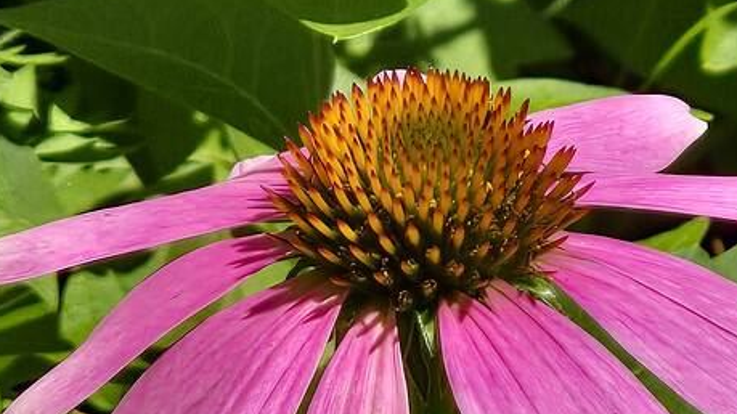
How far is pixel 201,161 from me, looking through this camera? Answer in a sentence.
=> The distance between the lens and pixel 201,161 is 40.1 cm.
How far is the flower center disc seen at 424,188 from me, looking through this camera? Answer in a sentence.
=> The distance between the lens and the flower center disc seen at 424,188 is 26.9 cm.
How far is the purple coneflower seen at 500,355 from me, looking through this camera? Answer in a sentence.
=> The distance between the lens and the purple coneflower seen at 500,355 is 24.9 cm.
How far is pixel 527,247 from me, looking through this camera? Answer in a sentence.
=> The distance between the lens and pixel 527,247 is 27.1 cm.
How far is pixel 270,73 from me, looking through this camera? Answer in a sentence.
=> The distance between the lens and pixel 270,73 is 36.2 cm.
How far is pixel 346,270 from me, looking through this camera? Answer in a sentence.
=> The distance between the lens and pixel 346,270 is 26.7 cm.
